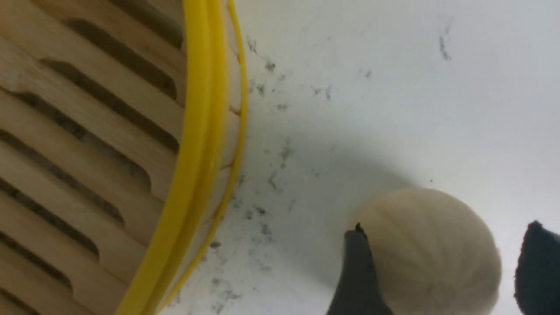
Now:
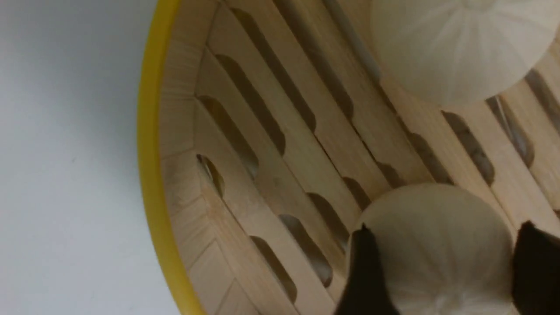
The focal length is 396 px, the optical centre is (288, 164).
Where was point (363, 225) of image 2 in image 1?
on the gripper
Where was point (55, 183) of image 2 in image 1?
out of view
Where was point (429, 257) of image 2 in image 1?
moved
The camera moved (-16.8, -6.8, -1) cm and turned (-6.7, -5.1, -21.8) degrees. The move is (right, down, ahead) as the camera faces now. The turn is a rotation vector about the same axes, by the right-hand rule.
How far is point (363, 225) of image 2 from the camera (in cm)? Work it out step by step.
In image 1: it moves with the camera, so can't triangulate
Depth by eye ~ 12.3 cm
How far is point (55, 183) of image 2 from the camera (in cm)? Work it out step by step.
In image 1: out of view, so can't triangulate
Depth by eye ~ 20.5 cm
